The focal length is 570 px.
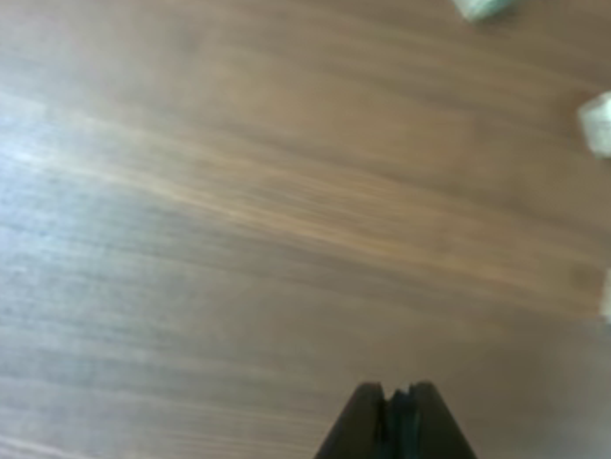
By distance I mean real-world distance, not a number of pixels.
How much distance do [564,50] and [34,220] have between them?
313 mm

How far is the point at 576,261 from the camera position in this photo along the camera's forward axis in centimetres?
31.6

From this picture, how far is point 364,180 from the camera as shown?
314mm

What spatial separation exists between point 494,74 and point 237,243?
7.07 inches

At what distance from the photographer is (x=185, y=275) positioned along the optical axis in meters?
0.30

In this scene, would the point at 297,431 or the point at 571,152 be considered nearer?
the point at 297,431

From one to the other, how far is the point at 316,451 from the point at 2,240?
0.600 feet

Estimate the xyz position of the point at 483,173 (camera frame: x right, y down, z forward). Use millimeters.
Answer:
(103, -33, 319)

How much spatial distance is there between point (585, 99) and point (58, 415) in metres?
0.34

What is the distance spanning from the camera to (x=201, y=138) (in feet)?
1.02

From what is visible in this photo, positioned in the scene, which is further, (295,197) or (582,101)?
(582,101)

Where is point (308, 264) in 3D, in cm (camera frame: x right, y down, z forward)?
(0.3, 1.8, 30.5)

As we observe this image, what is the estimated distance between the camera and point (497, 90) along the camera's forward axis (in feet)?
1.07

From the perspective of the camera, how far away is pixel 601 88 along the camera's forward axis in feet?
1.09

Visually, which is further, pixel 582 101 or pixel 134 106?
pixel 582 101

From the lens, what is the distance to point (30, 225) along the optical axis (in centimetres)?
29.8

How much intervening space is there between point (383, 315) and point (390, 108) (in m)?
0.12

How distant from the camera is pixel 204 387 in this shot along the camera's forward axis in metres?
0.29

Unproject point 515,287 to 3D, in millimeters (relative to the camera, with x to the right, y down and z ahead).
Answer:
(119, 33, 312)

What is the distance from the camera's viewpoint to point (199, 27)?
31.9 centimetres

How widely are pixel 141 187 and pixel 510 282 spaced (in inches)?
8.03
